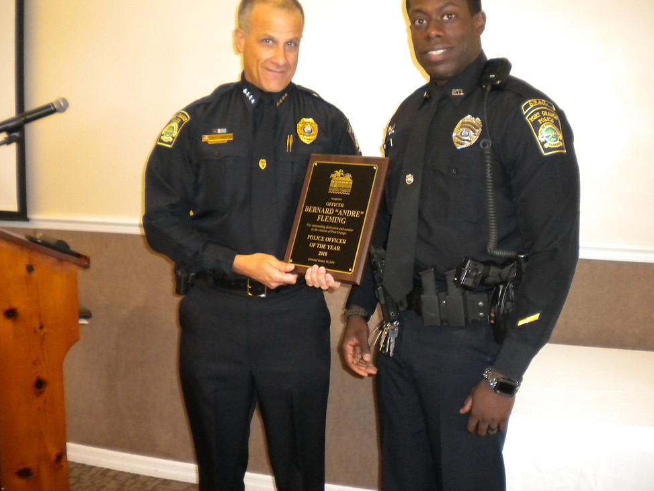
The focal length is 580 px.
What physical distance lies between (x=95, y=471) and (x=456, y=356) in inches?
85.3

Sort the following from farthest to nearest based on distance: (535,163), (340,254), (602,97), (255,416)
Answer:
(255,416), (602,97), (340,254), (535,163)

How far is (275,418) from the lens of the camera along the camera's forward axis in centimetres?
186

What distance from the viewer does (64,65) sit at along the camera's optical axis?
2.71 metres

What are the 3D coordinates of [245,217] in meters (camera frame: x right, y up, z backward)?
(-0.25, 0.09, -1.84)

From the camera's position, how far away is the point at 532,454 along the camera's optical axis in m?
1.58

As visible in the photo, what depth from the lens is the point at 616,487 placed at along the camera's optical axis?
1.54 m

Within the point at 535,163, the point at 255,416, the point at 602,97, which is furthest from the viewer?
the point at 255,416

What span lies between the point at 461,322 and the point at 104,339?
6.47ft

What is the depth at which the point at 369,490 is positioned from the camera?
2562mm

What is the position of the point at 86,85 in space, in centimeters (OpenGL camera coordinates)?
(-110, 73, -269)

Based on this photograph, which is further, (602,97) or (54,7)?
(54,7)

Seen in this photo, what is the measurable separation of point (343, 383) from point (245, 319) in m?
0.89

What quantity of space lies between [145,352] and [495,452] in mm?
1825

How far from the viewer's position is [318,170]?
175cm

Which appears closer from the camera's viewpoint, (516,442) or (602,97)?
(516,442)

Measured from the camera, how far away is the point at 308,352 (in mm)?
1827

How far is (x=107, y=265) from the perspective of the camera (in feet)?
9.06

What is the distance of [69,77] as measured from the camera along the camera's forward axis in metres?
2.71

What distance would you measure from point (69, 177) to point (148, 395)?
3.59 ft

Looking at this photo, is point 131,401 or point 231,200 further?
point 131,401

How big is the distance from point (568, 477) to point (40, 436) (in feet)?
5.00

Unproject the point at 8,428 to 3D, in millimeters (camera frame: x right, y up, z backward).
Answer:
(-924, -532, -1724)
